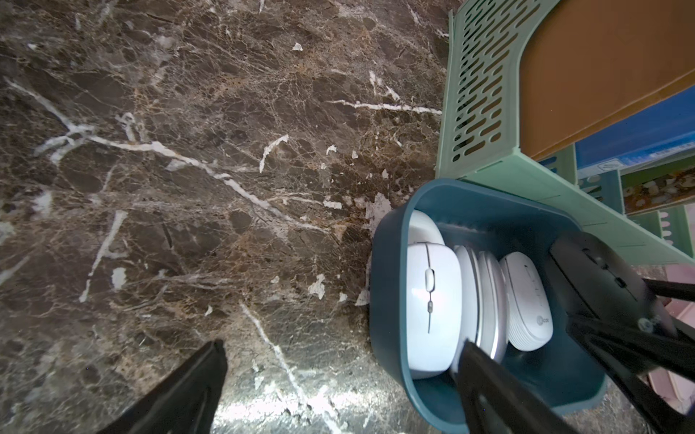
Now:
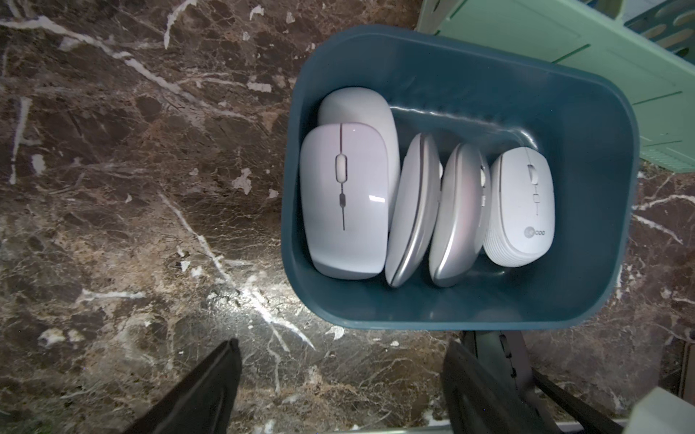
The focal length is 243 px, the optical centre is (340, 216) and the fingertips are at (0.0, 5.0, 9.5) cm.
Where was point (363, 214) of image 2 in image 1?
[444, 317]
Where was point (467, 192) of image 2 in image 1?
[498, 291]
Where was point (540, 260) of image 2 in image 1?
[547, 344]
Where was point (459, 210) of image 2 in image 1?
[497, 307]
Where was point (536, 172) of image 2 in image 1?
[531, 271]
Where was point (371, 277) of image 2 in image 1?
[438, 375]
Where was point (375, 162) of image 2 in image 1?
[453, 274]
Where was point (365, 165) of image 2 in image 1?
[446, 276]
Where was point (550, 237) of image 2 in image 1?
[551, 324]
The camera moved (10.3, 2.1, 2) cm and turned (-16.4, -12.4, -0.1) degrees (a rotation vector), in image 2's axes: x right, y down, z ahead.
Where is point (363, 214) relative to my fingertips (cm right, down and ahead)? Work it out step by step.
Match in image 1: (444, 317)
Lens distortion: small
Without the rotation = (444, 317) rotated by (16.4, 12.4, 0.1) degrees = (502, 250)
Disparity in x = 502 - 363 = 139 px
Pixels from centre = 502 - 340 = 162 px
Depth = (focal length * move right - pixels from centre * move ahead) / disparity = (243 * 10.3 - 162 * 2) / 139 = (2502.9 - 324) / 139 = 2178.9 / 139 = 15.7 cm
Right of the camera = (x - centre x) * depth / focal length = (363 - 340) * 15.7 / 243 = 1.5 cm
Down from the camera = (y - centre y) * depth / focal length = (214 - 216) * 15.7 / 243 = -0.1 cm
From the fingertips = (right, down, depth) - fingertips = (1.5, -0.1, 15.7) - (0.0, 5.0, 9.5) = (1.5, -5.1, 6.2) cm
Between the fingers? no
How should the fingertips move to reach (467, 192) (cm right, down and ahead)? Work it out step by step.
Match in image 1: (498, 291)
Lens distortion: small
Without the rotation = (498, 291) rotated by (16.4, 12.4, 0.1) degrees = (575, 226)
Disparity in x = 575 - 467 = 108 px
Pixels from centre = 575 - 340 = 235 px
Depth = (focal length * move right - pixels from centre * move ahead) / disparity = (243 * 10.3 - 235 * 2) / 108 = (2502.9 - 470) / 108 = 2032.9 / 108 = 18.8 cm
Right of the camera ≈ 9.9 cm
Down from the camera ≈ -1.7 cm
From the fingertips = (right, down, depth) - fingertips = (9.9, -1.7, 18.8) - (0.0, 5.0, 9.5) = (9.9, -6.7, 9.3) cm
Between the fingers? no
